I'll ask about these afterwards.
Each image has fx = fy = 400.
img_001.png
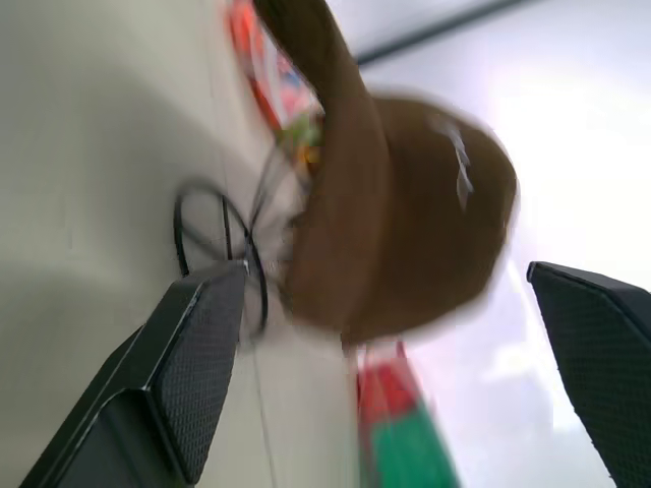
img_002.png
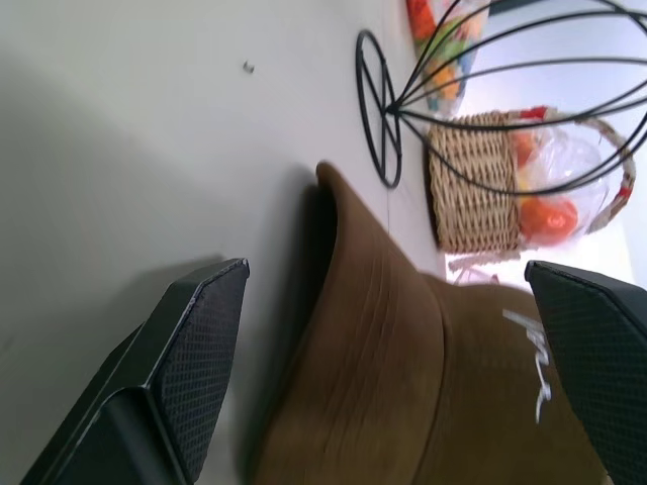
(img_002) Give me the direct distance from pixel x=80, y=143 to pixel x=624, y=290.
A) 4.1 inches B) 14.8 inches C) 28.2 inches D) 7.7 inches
A) 4.1 inches

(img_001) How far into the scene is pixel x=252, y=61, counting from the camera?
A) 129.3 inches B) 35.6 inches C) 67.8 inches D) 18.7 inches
D) 18.7 inches

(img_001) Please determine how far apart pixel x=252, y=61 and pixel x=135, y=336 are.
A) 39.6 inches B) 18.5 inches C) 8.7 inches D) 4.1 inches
B) 18.5 inches

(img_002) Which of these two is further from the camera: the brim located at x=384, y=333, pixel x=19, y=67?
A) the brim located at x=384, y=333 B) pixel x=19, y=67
A) the brim located at x=384, y=333

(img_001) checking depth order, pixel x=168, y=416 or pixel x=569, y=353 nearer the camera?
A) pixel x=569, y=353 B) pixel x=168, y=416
B) pixel x=168, y=416

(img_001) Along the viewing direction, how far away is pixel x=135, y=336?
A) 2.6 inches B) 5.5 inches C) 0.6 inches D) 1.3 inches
A) 2.6 inches

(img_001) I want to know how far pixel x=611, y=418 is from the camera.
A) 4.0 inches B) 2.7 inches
B) 2.7 inches

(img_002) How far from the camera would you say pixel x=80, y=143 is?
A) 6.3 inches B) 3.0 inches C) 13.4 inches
B) 3.0 inches

